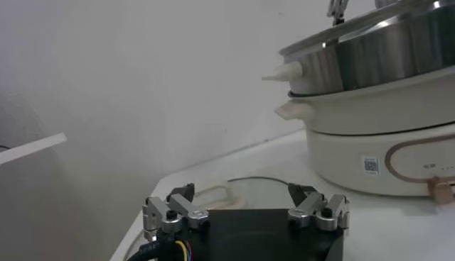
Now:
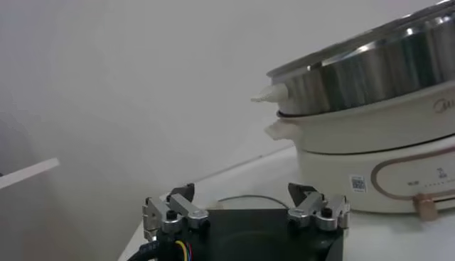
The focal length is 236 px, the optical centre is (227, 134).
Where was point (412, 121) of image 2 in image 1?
[433, 101]
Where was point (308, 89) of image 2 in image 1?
[323, 68]
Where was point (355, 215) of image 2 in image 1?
[365, 198]
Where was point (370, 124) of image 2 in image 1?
[387, 104]
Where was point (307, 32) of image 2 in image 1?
[320, 11]
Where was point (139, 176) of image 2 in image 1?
[148, 158]
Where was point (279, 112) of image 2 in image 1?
[291, 92]
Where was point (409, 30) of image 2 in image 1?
[436, 3]
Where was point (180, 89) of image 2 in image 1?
[189, 71]
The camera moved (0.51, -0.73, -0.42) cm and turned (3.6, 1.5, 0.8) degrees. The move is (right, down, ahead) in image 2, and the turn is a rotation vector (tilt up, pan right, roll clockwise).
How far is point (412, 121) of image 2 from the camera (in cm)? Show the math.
In image 1: (433, 101)
Lens distortion: small
Without the rotation = (433, 101) rotated by (-3.6, -1.5, -0.8) degrees = (421, 114)
Disparity in x = 421 − 412 = 9 px, too small to triangulate
Estimated depth ≈ 24.3 cm
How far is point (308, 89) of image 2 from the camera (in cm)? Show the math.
In image 1: (323, 68)
Lens distortion: small
Without the rotation = (323, 68) rotated by (-3.6, -1.5, -0.8) degrees = (314, 83)
Disparity in x = 314 − 308 = 6 px, too small to triangulate
Estimated depth ≈ 28.8 cm
